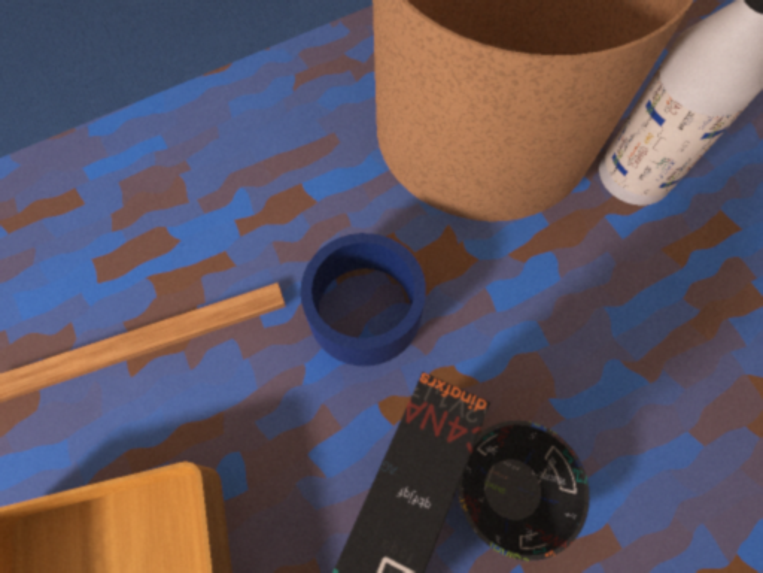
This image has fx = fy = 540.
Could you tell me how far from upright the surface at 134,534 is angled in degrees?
90
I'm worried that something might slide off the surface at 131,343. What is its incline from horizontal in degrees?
1
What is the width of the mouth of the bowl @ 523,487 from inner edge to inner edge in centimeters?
8.1
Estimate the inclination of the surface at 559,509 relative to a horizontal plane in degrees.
55
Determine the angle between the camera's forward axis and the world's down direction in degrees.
23
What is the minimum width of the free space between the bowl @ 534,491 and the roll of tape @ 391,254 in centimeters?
8.4
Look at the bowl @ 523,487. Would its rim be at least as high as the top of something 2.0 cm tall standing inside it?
Yes
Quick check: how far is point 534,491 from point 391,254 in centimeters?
20.2
